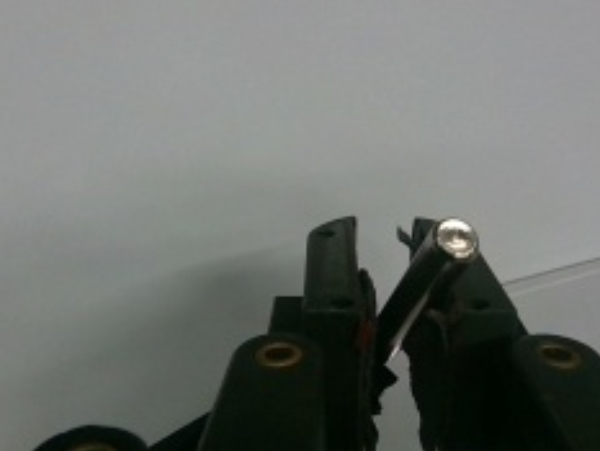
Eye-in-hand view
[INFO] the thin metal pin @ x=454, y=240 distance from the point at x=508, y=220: 8.7 centimeters
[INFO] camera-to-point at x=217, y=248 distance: 13.8 centimeters
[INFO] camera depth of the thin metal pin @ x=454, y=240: 7.9 centimeters
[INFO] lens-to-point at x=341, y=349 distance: 7.8 centimeters
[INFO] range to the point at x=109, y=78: 16.0 centimeters
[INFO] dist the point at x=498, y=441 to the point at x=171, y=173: 10.4 centimeters
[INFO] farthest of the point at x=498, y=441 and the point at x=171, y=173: the point at x=171, y=173
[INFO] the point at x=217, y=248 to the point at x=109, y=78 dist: 6.1 centimeters
